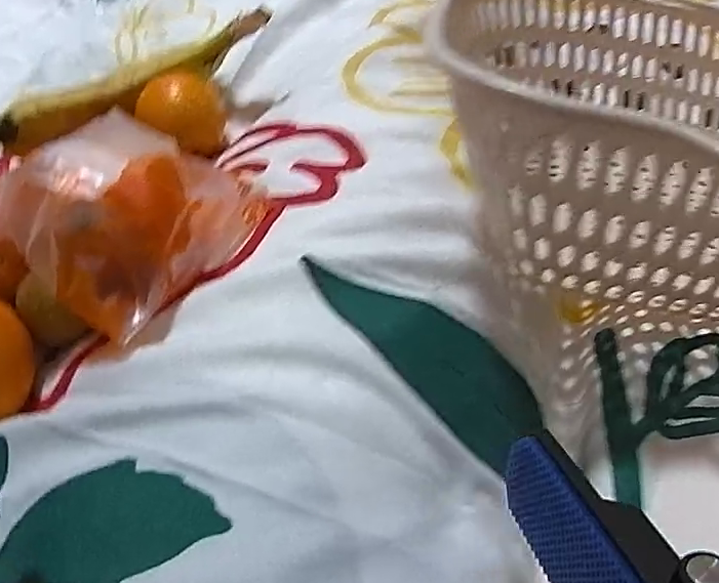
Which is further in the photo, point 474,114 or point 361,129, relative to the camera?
point 361,129

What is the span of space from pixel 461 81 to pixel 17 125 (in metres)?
0.16

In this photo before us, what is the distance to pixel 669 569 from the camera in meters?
0.07

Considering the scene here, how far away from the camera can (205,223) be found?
0.17 meters

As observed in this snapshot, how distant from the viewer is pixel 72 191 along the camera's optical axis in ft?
0.52

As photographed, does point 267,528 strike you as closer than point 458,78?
Yes

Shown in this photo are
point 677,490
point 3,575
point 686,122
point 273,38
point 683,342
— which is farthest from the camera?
point 273,38

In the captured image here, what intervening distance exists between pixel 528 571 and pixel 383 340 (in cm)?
6.4

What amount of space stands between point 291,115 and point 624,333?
14.7cm

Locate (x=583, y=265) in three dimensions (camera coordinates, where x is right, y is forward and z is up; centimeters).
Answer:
(6.2, 16.6, 0.6)

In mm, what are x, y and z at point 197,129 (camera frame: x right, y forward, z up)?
(-65, 245, 66)

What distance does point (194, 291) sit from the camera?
0.17 metres

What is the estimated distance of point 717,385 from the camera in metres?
0.16

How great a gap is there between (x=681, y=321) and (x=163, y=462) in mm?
148

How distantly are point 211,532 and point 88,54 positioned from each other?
0.28 meters

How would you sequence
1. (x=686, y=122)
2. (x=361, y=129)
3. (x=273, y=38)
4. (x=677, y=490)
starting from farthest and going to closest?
(x=273, y=38), (x=686, y=122), (x=361, y=129), (x=677, y=490)

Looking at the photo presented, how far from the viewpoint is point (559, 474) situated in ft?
0.31

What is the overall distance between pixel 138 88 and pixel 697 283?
0.24m

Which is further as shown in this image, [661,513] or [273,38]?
[273,38]

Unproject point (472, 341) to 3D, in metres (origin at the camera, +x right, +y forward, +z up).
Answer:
(0.029, 0.161, -0.013)

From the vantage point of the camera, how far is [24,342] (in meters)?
0.16

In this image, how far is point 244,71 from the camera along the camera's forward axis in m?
0.28

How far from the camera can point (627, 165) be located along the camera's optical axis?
130mm
